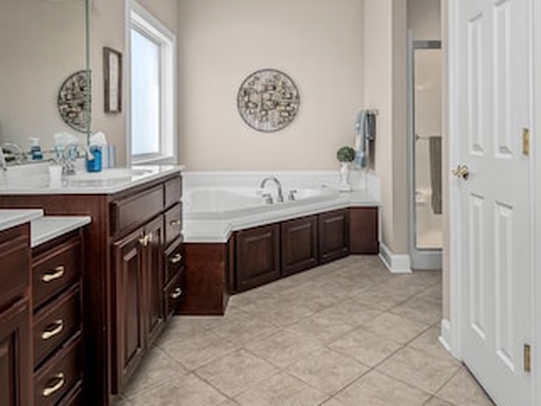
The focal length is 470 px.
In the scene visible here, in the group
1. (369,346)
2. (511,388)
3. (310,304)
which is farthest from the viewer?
(310,304)

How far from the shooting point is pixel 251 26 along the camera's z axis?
472 centimetres

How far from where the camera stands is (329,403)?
6.72ft

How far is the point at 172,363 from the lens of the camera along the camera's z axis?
8.08 feet

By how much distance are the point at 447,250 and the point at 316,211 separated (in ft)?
5.84

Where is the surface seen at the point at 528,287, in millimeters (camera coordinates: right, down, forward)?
(882, 282, 1585)

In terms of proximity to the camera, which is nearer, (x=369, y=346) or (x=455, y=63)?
(x=455, y=63)

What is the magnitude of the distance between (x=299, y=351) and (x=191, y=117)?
9.86 ft

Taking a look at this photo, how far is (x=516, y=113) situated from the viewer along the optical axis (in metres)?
1.58

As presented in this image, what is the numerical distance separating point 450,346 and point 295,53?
10.9 feet

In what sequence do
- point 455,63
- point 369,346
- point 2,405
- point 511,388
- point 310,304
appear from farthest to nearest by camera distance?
point 310,304 → point 369,346 → point 455,63 → point 511,388 → point 2,405

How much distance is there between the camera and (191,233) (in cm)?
306

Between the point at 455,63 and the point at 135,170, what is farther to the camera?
the point at 135,170

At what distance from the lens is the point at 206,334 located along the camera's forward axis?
2800 millimetres

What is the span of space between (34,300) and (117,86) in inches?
81.0

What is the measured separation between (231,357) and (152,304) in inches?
18.9

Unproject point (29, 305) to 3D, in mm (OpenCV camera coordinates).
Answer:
(-608, 251, 1309)

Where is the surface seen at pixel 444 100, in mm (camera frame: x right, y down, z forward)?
(890, -527, 2290)

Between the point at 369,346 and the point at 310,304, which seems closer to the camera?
the point at 369,346

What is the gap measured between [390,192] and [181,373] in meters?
2.24

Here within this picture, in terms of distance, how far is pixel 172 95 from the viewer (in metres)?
4.57

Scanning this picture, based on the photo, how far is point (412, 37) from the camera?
3699 mm

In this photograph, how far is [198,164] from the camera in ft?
16.1
